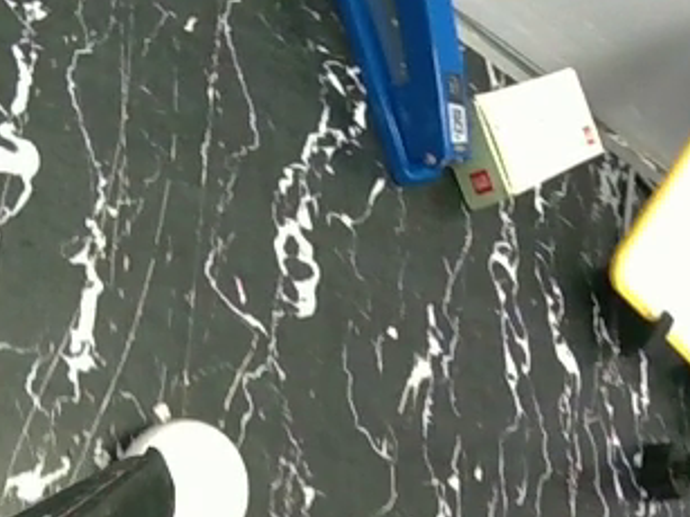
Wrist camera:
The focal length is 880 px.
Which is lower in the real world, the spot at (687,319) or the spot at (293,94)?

The spot at (293,94)

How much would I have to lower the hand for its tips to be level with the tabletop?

About 18.7cm

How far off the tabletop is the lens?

About 28.6cm

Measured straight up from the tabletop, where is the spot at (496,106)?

About 3.5cm

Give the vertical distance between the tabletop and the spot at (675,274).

About 4.6cm

